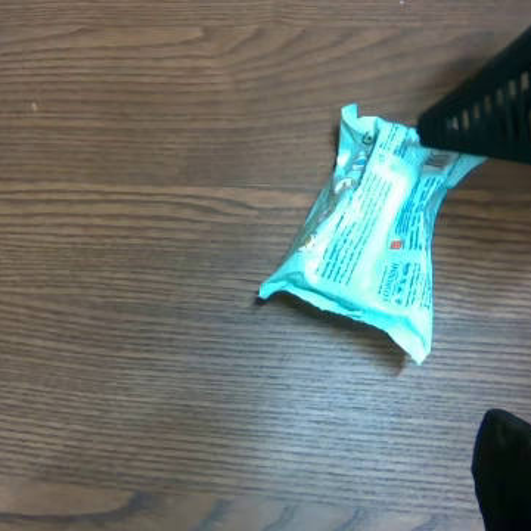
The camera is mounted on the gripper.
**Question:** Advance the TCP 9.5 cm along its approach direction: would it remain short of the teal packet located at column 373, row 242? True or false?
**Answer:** True.

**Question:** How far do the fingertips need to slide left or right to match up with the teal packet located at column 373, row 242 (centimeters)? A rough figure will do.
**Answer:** Close to 8 cm right.

